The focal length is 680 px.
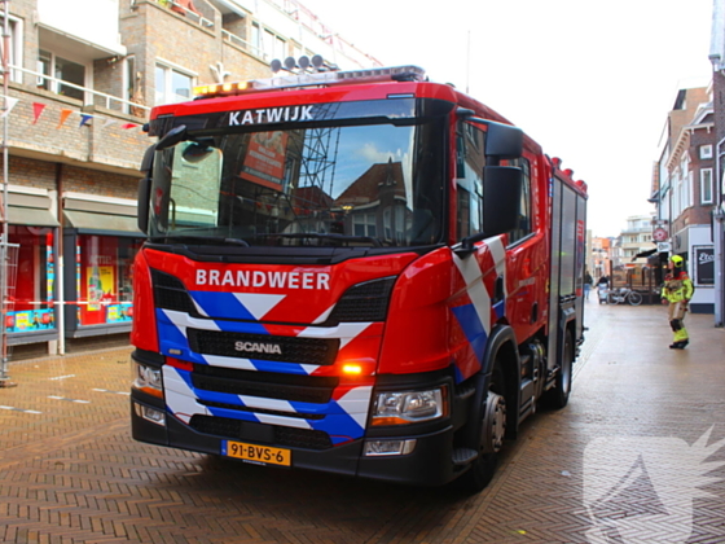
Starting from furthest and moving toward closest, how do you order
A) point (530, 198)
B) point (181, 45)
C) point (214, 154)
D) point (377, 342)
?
point (181, 45) → point (530, 198) → point (214, 154) → point (377, 342)

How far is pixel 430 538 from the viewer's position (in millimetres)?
4162

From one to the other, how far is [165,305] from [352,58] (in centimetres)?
2400

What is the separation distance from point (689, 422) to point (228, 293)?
18.8 ft

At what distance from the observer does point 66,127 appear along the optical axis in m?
12.0

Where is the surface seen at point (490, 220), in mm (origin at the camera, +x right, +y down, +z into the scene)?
(791, -318, 4254)

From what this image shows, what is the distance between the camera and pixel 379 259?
394 cm

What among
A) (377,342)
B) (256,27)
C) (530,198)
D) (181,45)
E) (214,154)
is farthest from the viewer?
(256,27)

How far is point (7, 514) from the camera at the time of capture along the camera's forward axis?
4.37 meters

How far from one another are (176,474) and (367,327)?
2.37m

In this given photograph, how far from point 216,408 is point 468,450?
1.65 meters

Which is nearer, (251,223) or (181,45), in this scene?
(251,223)

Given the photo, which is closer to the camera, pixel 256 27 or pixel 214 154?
pixel 214 154

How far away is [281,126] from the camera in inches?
174

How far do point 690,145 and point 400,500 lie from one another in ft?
110

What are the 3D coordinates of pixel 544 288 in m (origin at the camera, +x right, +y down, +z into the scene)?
(1.80, 0.16, 6.80)

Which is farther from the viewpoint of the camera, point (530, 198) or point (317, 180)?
point (530, 198)

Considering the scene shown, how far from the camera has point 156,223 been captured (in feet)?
15.7

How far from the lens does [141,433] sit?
4.67m

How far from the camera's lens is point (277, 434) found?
417cm

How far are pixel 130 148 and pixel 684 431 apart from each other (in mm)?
10893

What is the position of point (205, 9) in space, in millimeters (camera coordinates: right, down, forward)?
(-4217, -7022, 18031)

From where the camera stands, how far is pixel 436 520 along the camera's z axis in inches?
176
